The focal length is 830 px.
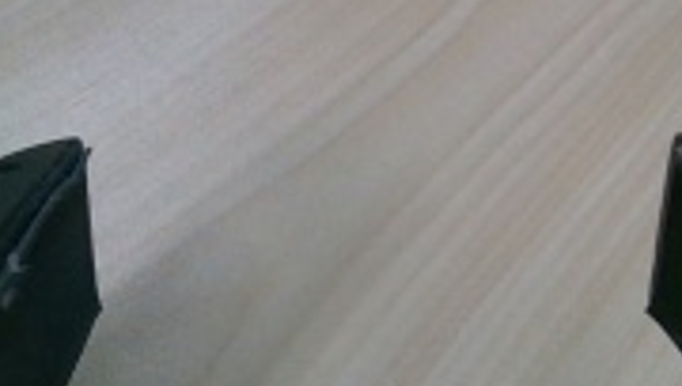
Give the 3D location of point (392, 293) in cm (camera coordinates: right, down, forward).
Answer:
(0.9, 1.8, 15.1)

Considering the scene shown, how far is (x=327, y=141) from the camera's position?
0.16 metres

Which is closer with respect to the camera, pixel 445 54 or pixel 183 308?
pixel 183 308

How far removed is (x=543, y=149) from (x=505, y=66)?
2.0cm

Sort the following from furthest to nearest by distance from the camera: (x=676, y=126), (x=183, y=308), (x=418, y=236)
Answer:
(x=676, y=126), (x=418, y=236), (x=183, y=308)

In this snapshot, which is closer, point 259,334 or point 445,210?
point 259,334

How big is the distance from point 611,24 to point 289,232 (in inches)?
3.92

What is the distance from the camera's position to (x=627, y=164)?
0.18 meters

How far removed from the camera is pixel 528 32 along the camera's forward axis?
18.6cm

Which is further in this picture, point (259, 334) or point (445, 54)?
point (445, 54)

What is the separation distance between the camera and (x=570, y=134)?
0.18m

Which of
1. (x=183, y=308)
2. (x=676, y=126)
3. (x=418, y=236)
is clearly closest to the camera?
(x=183, y=308)

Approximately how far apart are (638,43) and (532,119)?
0.04 metres

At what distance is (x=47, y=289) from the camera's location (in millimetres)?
83

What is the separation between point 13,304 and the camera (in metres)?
0.07

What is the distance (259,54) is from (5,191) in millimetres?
84

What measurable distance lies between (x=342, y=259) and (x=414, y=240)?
1.5 cm

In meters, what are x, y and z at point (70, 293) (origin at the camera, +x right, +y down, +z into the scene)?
(-0.030, 0.011, 0.090)

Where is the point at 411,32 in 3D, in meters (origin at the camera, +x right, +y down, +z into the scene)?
(0.015, -0.034, 0.175)

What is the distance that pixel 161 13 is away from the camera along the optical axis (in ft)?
0.51

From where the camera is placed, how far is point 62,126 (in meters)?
0.14

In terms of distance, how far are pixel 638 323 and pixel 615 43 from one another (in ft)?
0.22

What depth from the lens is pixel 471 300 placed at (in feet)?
0.51
